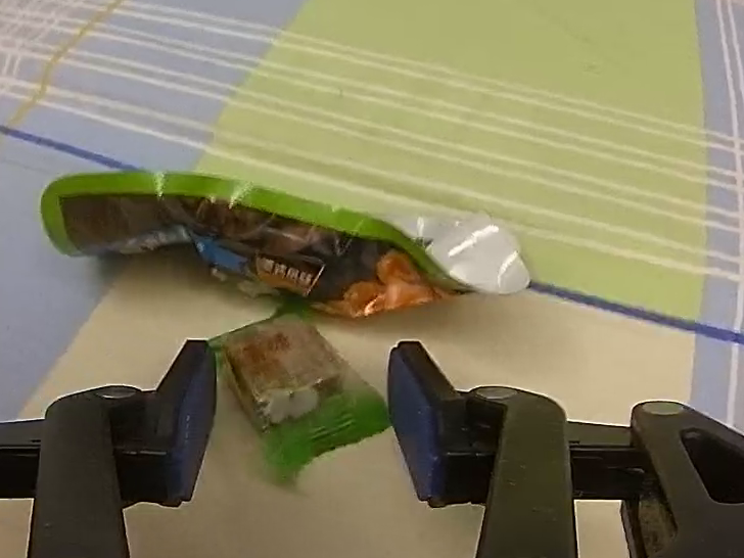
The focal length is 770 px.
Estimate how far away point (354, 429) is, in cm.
15.4
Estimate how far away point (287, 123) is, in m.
0.24
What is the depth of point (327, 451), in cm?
15.3
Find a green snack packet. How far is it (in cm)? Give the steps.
Location: (305, 404)
Edge pixels: (246, 412), (345, 363)
Span in pixels = sqrt((345 - 246)^2 + (412 - 363)^2) = 110 px
True span: about 2.3 cm
Depth = focal length * true span / span in pixels = 770 * 2.3 / 110 = 16.1 cm
